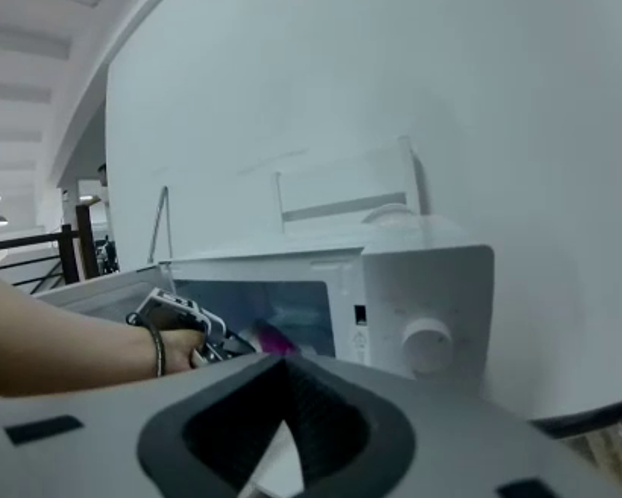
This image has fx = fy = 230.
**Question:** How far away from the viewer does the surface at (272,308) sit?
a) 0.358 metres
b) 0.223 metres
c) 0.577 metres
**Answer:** c

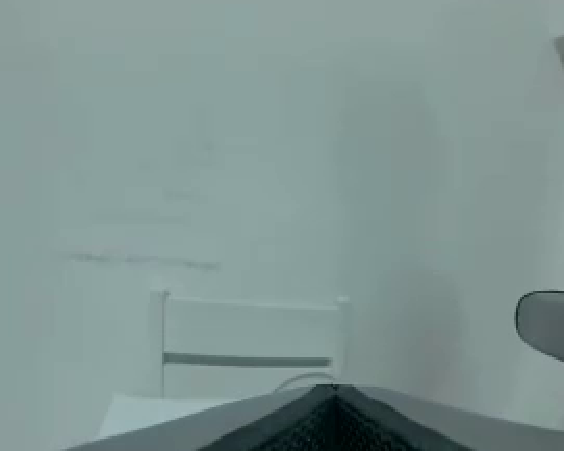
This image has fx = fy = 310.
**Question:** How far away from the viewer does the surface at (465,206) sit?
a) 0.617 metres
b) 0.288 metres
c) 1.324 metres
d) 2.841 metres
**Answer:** a

